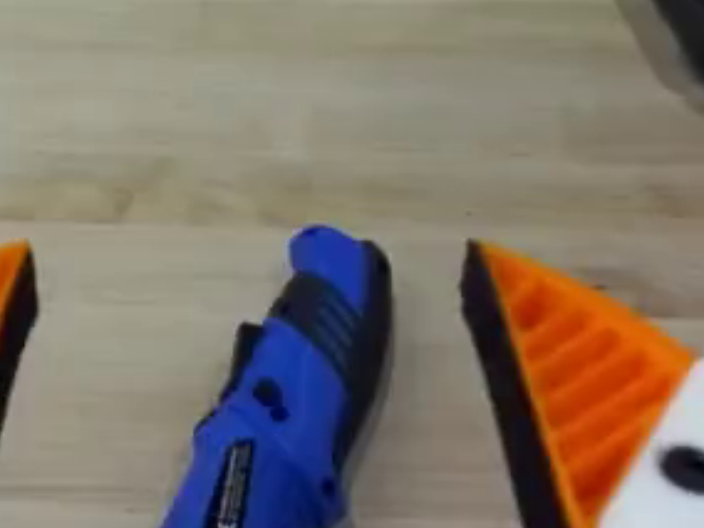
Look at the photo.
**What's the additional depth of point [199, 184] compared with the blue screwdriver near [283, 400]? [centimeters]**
Looks like 11.6 cm.

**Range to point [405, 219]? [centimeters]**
Depth: 42.8 cm.

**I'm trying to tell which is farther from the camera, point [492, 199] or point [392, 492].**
Farther: point [492, 199]

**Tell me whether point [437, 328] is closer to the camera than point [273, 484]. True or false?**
False

